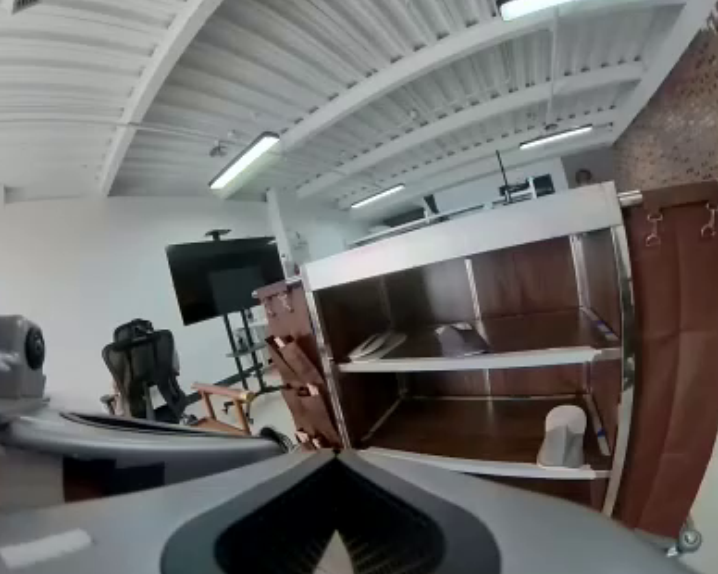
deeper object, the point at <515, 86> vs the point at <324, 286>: The point at <515, 86>
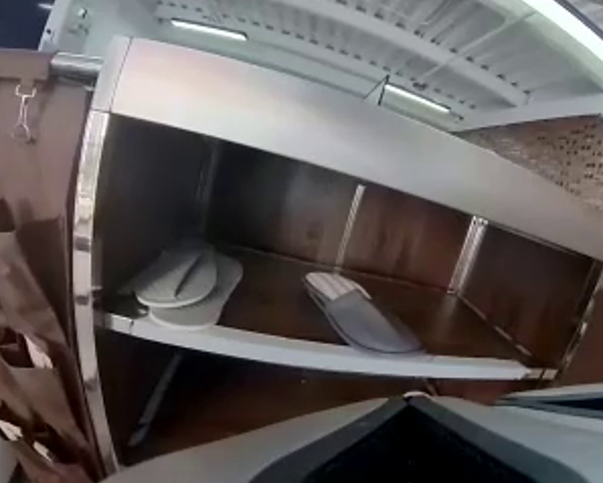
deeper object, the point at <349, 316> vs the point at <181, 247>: The point at <181, 247>
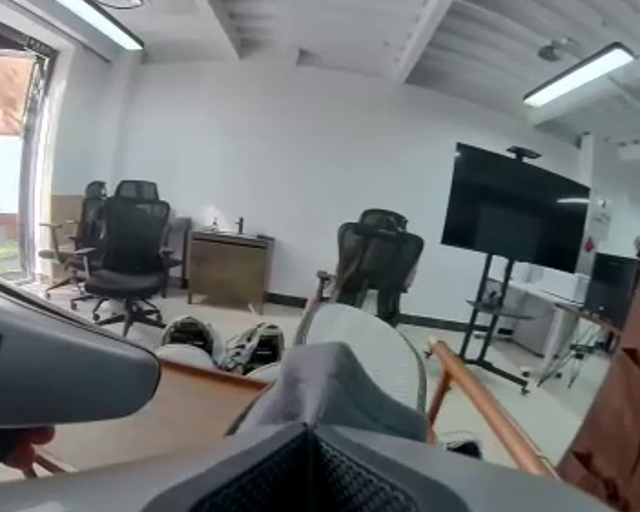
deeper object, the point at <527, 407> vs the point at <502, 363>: The point at <502, 363>
